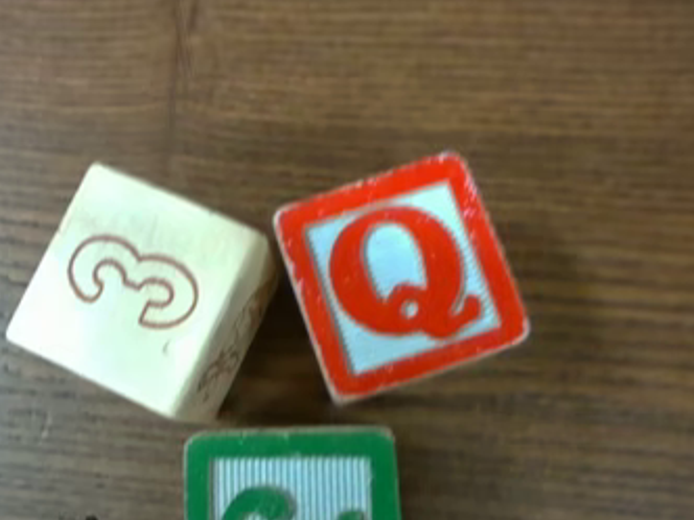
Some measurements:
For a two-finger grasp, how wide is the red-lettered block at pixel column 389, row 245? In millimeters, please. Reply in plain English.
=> The real-world width of the red-lettered block at pixel column 389, row 245 is close to 30mm.
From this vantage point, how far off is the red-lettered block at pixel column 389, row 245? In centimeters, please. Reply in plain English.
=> The camera is separated from the red-lettered block at pixel column 389, row 245 by 9.8cm.
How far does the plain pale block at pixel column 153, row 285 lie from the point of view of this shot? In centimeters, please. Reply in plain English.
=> In camera coordinates, the plain pale block at pixel column 153, row 285 has a depth of 9.9cm.
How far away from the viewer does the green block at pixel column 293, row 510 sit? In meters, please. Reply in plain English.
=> The distance between the lens and the green block at pixel column 293, row 510 is 0.094m.
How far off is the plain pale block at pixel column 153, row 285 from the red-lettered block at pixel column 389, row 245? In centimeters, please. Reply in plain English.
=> The distance separating the red-lettered block at pixel column 389, row 245 and the plain pale block at pixel column 153, row 285 is roughly 3.5cm.
